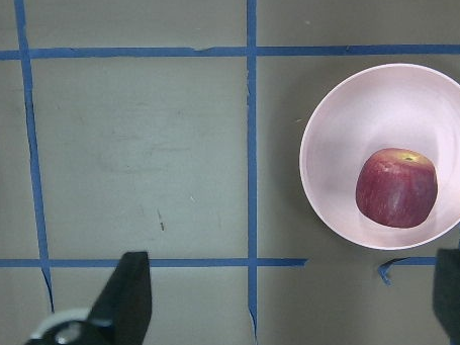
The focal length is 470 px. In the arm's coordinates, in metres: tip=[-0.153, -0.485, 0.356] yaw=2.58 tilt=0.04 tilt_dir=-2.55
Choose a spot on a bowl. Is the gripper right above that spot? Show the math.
Bowl: at (408, 106)
Where the gripper would land: (269, 128)
Error right in the picture ≈ 0.147 m
Error up in the picture ≈ 0.022 m
Picture right, in the arm's axes = (cos(yaw), sin(yaw)) = (cos(2.58), sin(2.58)) = (-0.846, 0.533)
Picture up, in the arm's axes = (-sin(yaw), cos(yaw)) = (-0.533, -0.846)
Move = error right × picture right + error up × picture up = 0.147 × (-0.846, 0.533) + 0.022 × (-0.533, -0.846) = (-0.136, 0.060) m
New position = tip + move = (-0.153, -0.485) + (-0.136, 0.060) = (-0.289, -0.425) m
Length of the move = √((-0.136)² + 0.060²) = 0.149 m
Lined up (within 0.02 m)? 0.149 ≥ 0.02, so no
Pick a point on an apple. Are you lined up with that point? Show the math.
Apple: at (397, 179)
Where the gripper would land: (269, 128)
Error right in the picture ≈ 0.118 m
Error up in the picture ≈ -0.041 m
Picture right, in the arm's axes = (cos(yaw), sin(yaw)) = (cos(2.58), sin(2.58)) = (-0.846, 0.533)
Picture up, in the arm's axes = (-sin(yaw), cos(yaw)) = (-0.533, -0.846)
Move = error right × picture right + error up × picture up = 0.118 × (-0.846, 0.533) + (-0.041) × (-0.533, -0.846) = (-0.078, 0.098) m
New position = tip + move = (-0.153, -0.485) + (-0.078, 0.098) = (-0.231, -0.387) m
Length of the move = √((-0.078)² + 0.098²) = 0.125 m
Lined up (within 0.02 m)? 0.125 ≥ 0.02, so no
